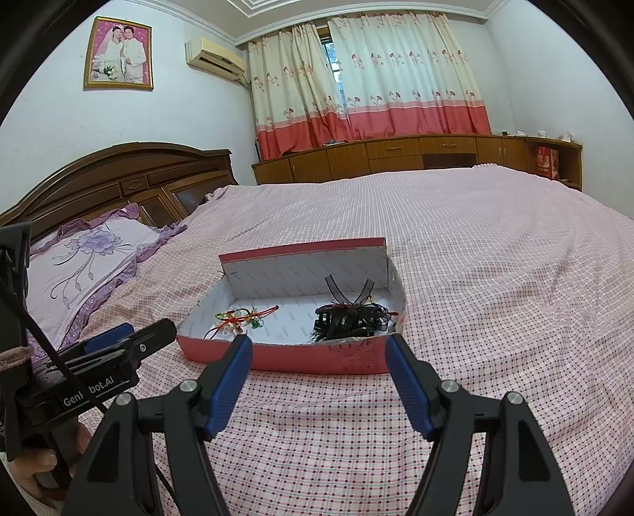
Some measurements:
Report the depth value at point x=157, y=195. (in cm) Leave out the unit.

102.3

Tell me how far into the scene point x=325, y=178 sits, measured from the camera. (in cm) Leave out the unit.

218.5

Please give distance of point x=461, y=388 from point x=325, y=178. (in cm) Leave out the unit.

232.3

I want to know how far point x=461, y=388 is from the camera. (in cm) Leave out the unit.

6.8

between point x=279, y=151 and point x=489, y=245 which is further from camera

point x=279, y=151

